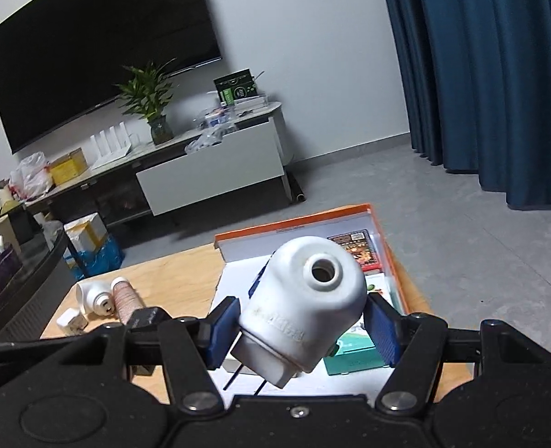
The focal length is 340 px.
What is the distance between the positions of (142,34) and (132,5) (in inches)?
7.04

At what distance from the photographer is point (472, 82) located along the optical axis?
106.4 cm

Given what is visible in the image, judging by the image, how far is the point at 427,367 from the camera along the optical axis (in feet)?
0.220

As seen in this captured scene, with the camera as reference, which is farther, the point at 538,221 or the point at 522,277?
the point at 538,221

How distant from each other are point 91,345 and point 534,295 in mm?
962

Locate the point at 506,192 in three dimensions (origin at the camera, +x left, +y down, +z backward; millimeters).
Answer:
(-868, -117, -1070)

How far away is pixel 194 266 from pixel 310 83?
145.3 cm

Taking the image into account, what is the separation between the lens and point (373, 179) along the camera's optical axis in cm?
161.2

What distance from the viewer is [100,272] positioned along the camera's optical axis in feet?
4.469

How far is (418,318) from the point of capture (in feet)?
0.317

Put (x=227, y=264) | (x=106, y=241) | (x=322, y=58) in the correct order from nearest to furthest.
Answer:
(x=227, y=264), (x=106, y=241), (x=322, y=58)

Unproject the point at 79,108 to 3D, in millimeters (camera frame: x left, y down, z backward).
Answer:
(1086, -626, -1568)

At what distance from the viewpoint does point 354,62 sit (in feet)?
5.384

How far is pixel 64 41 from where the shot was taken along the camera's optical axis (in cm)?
139.7

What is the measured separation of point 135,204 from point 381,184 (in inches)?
46.98

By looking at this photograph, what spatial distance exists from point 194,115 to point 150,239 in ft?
2.277

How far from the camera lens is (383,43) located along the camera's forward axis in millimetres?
1585

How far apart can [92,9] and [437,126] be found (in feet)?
6.168

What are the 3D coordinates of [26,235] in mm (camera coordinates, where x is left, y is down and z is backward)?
(729, 35, -800)

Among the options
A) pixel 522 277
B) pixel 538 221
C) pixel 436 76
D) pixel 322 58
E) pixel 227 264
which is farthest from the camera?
pixel 322 58

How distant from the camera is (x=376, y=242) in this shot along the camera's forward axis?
1.335 ft

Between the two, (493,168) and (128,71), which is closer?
(493,168)
